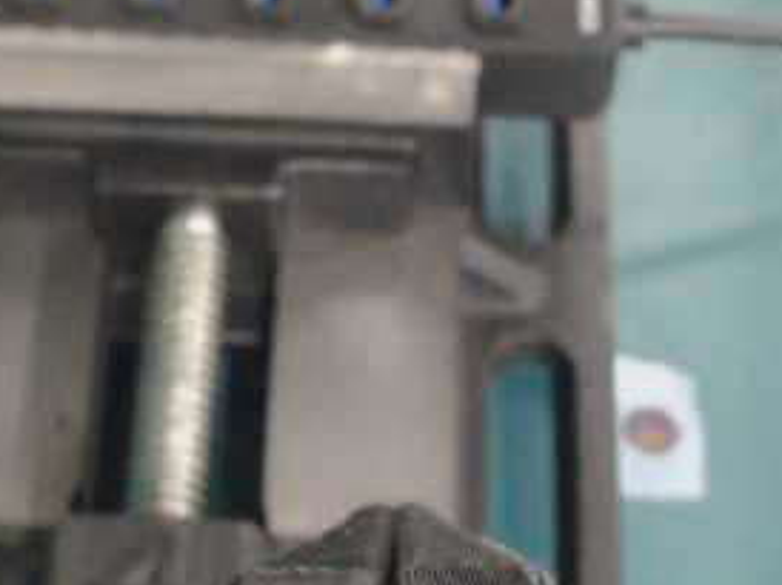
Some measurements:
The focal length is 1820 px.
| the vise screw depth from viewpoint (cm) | 29 |
